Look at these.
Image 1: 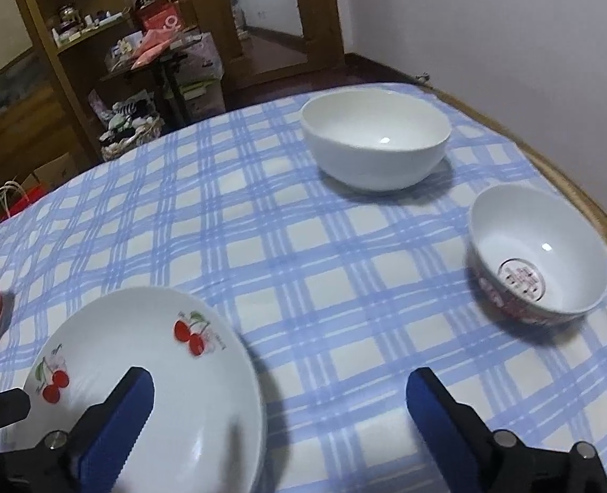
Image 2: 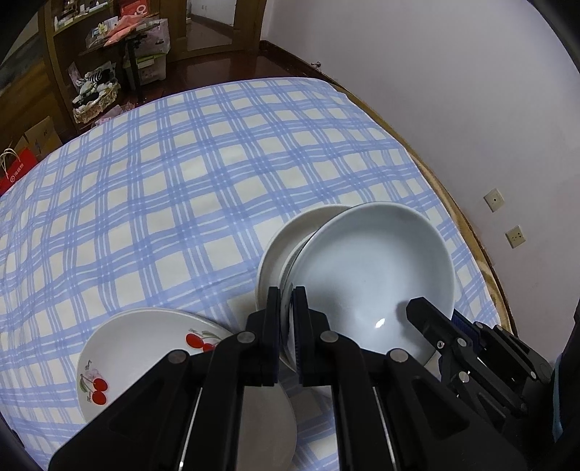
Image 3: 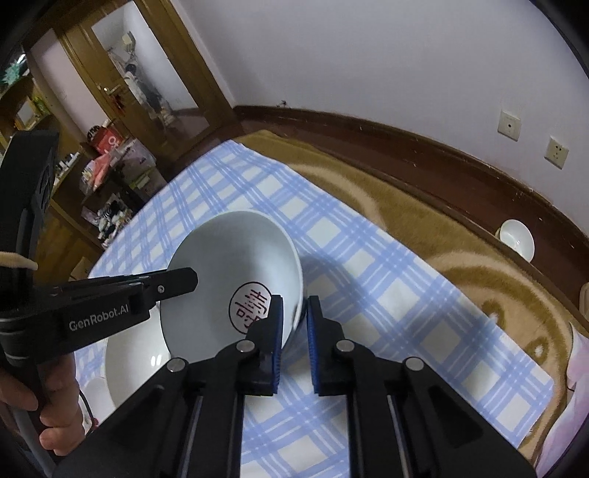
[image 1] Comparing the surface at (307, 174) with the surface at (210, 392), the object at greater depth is the surface at (307, 174).
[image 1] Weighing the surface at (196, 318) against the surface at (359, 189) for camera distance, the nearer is the surface at (196, 318).
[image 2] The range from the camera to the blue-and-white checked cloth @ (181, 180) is 8.9 inches.
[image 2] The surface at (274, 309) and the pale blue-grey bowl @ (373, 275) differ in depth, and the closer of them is the surface at (274, 309).
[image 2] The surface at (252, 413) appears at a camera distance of 5.2 inches.
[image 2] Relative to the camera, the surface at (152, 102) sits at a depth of 11.0 inches.
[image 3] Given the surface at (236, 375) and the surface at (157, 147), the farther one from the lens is the surface at (157, 147).
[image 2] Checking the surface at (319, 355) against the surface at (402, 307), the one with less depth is the surface at (319, 355).
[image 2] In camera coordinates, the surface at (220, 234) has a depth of 8.1 inches.
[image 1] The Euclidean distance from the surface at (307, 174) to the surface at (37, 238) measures 14.8 inches.
